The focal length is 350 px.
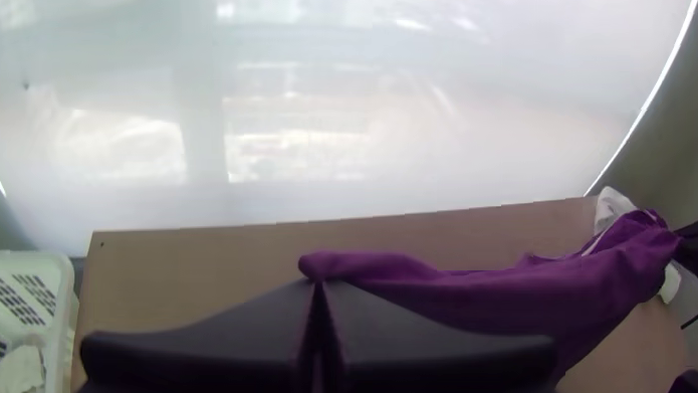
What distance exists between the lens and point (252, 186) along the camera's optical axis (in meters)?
0.769

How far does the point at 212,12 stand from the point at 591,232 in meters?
0.879

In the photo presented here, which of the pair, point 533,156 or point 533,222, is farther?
point 533,156

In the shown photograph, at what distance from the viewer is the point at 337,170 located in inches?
31.31

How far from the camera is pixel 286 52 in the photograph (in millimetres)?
550

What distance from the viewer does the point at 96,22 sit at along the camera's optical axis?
15.51 inches

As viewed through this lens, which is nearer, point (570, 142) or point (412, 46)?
point (412, 46)

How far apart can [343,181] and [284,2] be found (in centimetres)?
44.8

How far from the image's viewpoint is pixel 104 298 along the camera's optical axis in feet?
1.260

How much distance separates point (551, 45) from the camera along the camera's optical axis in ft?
2.070

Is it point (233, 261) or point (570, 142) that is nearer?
point (233, 261)

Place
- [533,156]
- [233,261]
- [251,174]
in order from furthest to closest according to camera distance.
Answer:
[533,156], [251,174], [233,261]

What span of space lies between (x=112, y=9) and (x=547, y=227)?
894 mm

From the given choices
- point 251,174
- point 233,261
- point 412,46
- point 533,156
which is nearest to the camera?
point 233,261

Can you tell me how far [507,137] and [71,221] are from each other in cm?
117.2

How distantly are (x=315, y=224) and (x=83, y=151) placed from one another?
521mm

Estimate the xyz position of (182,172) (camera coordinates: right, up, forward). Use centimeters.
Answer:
(-35.8, 5.2, 68.6)

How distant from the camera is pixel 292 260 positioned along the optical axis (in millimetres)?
493

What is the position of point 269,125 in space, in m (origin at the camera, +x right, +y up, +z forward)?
(-0.154, 0.140, 0.656)

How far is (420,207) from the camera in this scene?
97.2cm

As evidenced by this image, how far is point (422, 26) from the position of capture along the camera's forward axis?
0.566 metres

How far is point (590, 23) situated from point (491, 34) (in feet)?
0.961

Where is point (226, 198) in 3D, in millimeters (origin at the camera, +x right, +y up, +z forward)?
(-285, -5, 775)
